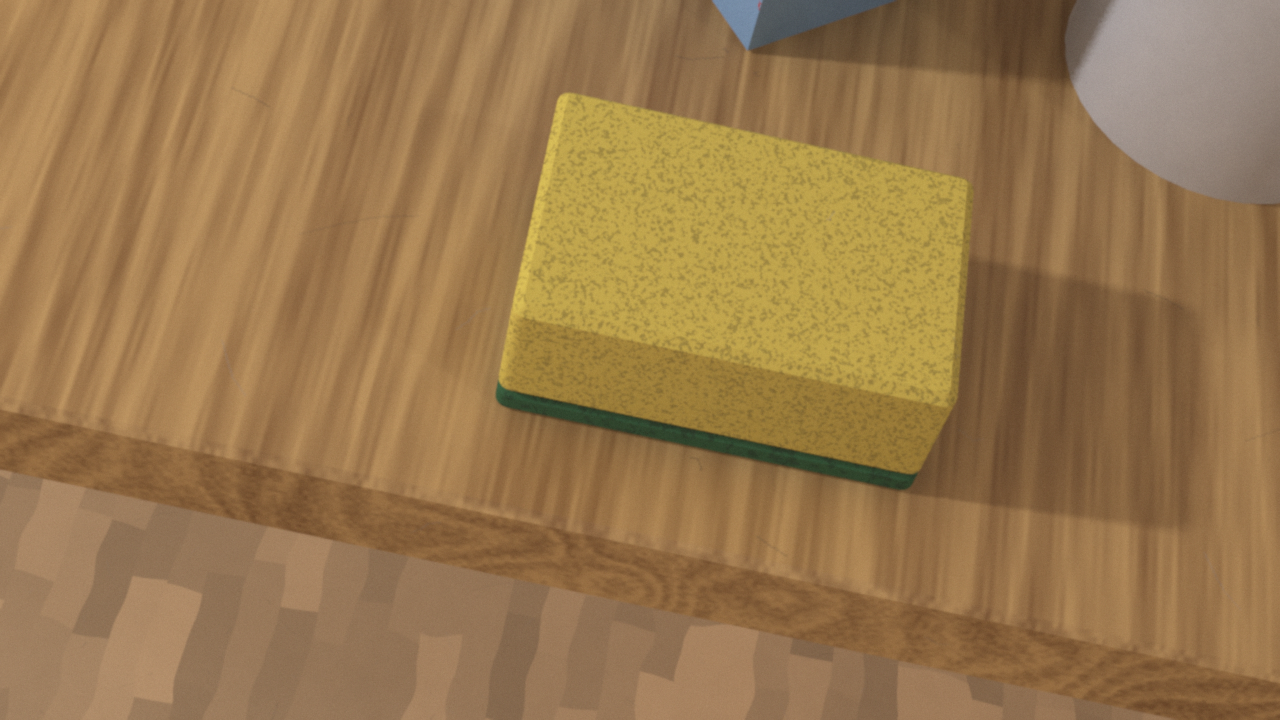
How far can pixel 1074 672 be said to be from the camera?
473 millimetres

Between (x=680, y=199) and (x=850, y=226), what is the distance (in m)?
0.04

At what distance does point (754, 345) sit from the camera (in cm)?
44.0

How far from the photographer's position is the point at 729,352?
0.44 m

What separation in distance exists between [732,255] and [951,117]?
0.10 meters

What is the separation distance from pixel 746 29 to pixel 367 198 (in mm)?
104

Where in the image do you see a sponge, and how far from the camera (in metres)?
(740, 293), 0.446 metres

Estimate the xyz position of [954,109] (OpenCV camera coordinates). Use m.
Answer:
(0.076, -0.061, 0.532)

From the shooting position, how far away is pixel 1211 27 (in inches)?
19.32

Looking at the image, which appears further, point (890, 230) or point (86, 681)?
point (86, 681)

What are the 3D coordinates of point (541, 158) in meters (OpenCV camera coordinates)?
(-0.023, -0.046, 0.504)

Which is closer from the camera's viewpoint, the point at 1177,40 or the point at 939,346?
the point at 939,346

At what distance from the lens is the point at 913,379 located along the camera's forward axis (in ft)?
1.45

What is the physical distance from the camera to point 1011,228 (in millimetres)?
515

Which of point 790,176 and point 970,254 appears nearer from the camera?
point 790,176

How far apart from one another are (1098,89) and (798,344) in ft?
0.44

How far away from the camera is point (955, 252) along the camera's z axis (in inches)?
18.12

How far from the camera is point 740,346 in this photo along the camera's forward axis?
0.44m
